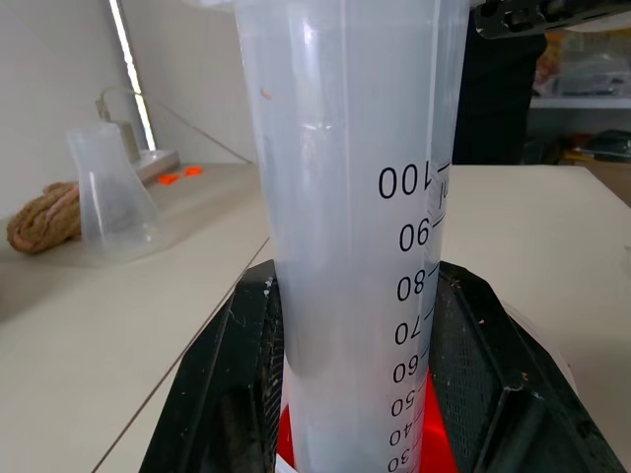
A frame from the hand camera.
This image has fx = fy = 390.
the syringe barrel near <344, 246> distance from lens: 0.07 metres
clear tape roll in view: no
